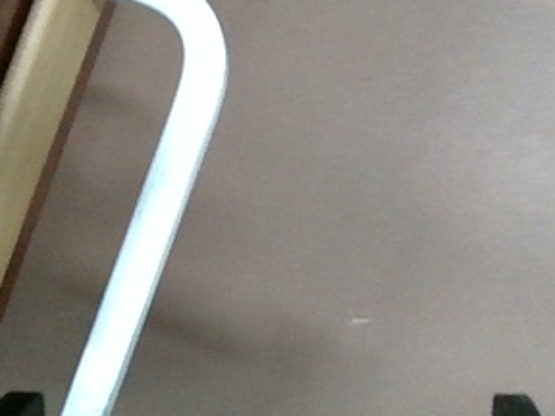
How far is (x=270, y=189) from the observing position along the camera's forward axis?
28.3 centimetres

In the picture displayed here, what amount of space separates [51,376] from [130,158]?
87 millimetres

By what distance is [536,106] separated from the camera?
274 millimetres

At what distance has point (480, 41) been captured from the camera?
0.275 m

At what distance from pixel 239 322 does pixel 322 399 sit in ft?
0.138

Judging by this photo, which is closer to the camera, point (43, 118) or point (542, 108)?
point (43, 118)

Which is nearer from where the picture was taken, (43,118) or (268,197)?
(43,118)

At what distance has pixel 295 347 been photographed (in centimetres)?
28.4

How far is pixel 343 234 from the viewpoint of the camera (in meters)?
0.281

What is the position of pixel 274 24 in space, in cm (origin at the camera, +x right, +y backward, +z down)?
(-0.1, -28.1, -7.0)

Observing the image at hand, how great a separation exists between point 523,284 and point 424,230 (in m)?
0.042

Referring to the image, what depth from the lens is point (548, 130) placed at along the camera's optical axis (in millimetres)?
274

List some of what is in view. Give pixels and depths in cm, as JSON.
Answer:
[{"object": "handle", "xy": [149, 239], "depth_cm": 13.6}]

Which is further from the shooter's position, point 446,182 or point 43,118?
point 446,182

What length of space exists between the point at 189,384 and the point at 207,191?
0.072m

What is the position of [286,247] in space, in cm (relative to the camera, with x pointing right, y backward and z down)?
(0.4, -28.3, 1.4)

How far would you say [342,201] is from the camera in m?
0.281

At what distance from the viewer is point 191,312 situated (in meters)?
0.287
